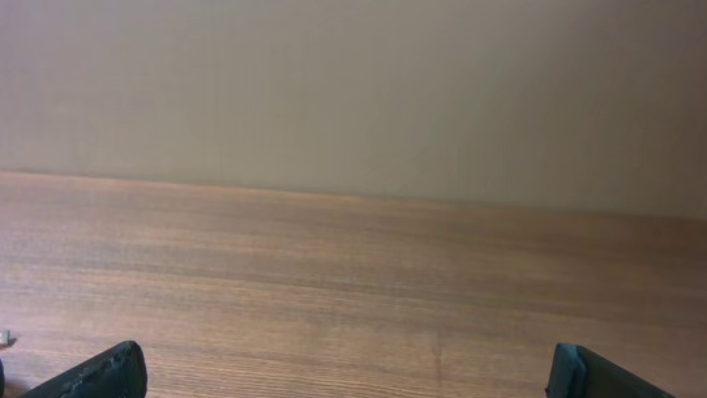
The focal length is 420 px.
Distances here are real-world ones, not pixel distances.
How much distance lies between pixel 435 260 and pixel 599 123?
1.017 feet

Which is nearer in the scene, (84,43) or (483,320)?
(483,320)

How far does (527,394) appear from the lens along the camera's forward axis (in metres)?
0.314

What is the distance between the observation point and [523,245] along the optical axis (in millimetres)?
520

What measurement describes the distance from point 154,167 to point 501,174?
51.7 centimetres

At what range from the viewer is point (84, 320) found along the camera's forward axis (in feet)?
1.190

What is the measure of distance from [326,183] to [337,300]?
0.260 metres

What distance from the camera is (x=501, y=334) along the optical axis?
14.68 inches

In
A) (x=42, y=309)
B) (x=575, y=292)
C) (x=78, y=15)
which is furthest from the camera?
(x=78, y=15)

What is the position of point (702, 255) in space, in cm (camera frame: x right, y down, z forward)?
(43.8, 7.0, 52.1)

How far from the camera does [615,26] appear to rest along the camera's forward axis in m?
0.523

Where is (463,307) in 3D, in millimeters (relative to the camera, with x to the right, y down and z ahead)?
(107, 105, 407)

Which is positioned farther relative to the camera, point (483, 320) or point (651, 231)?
point (651, 231)

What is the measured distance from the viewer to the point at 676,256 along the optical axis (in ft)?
1.689

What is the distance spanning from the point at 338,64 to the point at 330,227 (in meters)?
0.216

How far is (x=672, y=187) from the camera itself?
60.1 cm

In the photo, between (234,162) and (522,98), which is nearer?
(522,98)

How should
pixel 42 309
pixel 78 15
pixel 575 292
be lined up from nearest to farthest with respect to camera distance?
pixel 42 309, pixel 575 292, pixel 78 15

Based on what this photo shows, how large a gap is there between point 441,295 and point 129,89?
50.5cm

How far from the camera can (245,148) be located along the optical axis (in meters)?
0.620

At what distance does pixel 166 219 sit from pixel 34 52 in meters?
0.306

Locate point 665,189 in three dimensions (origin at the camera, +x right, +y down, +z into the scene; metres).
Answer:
(0.451, -0.013, 0.602)

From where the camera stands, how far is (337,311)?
39.2 centimetres
